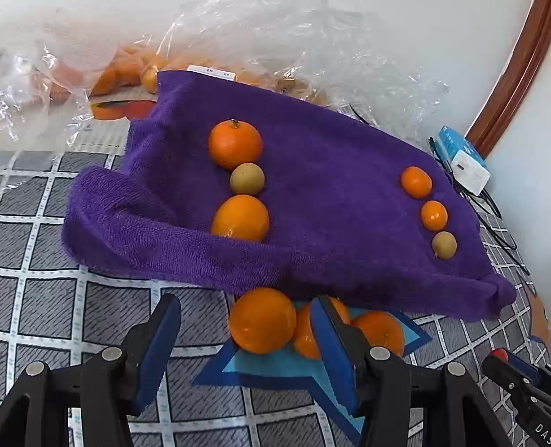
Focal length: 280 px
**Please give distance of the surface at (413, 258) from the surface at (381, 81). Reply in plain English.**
The direct distance between the surface at (413, 258) and the surface at (381, 81) works out to 270 millimetres.

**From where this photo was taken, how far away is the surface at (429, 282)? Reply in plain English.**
The distance between the lens and the surface at (429, 282) is 170 millimetres.

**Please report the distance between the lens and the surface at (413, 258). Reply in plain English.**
The estimated depth of the surface at (413, 258) from the camera is 226 millimetres.

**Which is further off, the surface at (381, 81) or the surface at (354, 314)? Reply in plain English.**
Comparing the surface at (354, 314) and the surface at (381, 81), the more distant object is the surface at (381, 81).

